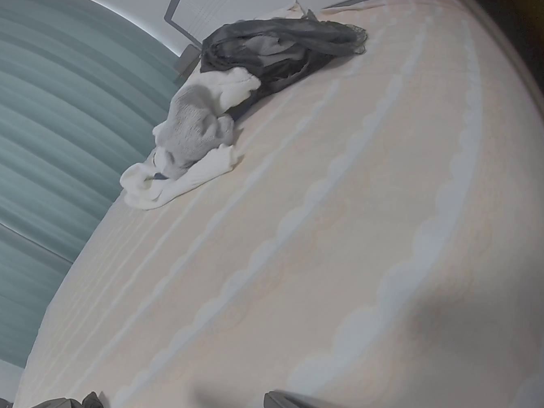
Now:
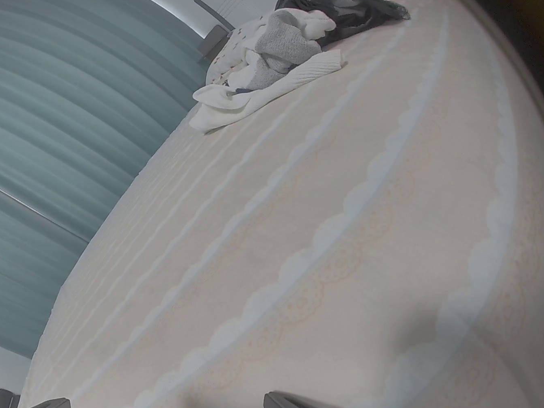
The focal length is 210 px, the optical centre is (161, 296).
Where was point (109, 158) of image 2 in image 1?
[87, 182]
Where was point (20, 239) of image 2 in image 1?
[8, 259]
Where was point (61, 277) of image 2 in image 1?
[48, 293]
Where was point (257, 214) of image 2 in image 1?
[111, 354]
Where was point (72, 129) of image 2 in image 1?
[52, 156]
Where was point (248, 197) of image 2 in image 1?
[115, 332]
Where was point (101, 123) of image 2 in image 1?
[78, 149]
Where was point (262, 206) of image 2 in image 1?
[114, 348]
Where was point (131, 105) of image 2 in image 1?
[107, 130]
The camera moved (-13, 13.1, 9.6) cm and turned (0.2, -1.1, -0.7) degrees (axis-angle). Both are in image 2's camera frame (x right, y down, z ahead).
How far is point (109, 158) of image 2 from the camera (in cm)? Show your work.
In image 1: (87, 182)
Lens distortion: too large to triangulate
Depth by eye: about 124.4 cm
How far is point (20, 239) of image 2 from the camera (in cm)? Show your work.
In image 1: (8, 259)
Lens distortion: too large to triangulate
Depth by eye: about 142.9 cm
